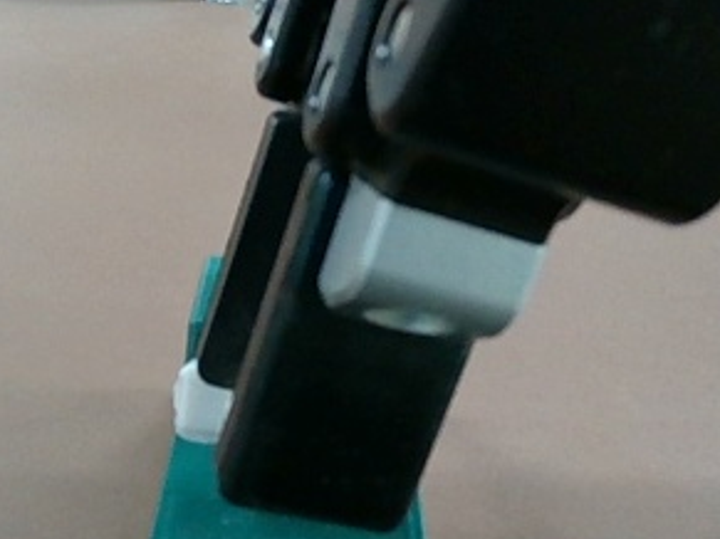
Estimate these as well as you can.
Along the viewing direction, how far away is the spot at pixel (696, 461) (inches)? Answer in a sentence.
The depth of the spot at pixel (696, 461) is 8.9 in.
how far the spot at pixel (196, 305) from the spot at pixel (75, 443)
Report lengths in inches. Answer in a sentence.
The Euclidean distance from the spot at pixel (196, 305) to the spot at pixel (75, 443) measures 1.8 in.
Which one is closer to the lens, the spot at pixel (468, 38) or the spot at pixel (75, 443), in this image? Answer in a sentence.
Looking at the spot at pixel (468, 38) and the spot at pixel (75, 443), the camera sits closer to the spot at pixel (468, 38).
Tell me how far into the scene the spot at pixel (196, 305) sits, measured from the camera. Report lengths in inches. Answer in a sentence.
The spot at pixel (196, 305) lies at roughly 7.5 in from the camera.
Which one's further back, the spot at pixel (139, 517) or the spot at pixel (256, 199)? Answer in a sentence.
From the camera's viewpoint, the farther of the spot at pixel (139, 517) and the spot at pixel (256, 199) is the spot at pixel (139, 517).
